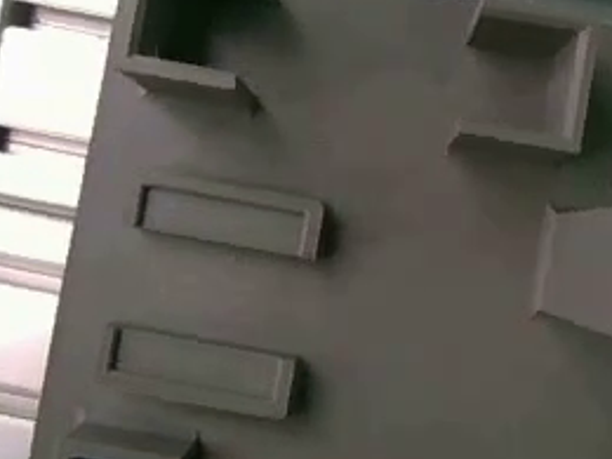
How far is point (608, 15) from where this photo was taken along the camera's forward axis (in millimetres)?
287

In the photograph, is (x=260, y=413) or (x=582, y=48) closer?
(x=582, y=48)

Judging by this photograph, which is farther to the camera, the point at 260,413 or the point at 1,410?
the point at 1,410

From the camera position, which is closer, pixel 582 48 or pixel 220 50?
pixel 582 48

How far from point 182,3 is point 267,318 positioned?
9.7 centimetres

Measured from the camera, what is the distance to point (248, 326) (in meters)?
0.284

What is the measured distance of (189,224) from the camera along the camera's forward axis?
277 mm

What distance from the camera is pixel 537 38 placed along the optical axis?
256 mm

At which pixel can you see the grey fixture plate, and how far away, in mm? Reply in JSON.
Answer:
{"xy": [413, 311], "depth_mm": 281}

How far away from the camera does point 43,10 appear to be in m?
0.299

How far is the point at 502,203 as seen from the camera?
0.280 m

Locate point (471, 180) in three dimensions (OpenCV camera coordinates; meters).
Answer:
(0.051, -0.015, 0.280)

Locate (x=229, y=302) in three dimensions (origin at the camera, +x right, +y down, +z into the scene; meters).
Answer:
(-0.022, 0.022, 0.285)

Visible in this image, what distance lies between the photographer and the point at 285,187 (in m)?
0.284

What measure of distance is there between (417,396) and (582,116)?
98 mm

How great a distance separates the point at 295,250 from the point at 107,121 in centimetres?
7.1

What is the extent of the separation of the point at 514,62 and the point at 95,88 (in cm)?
13.0

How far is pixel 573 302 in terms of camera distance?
0.232 meters
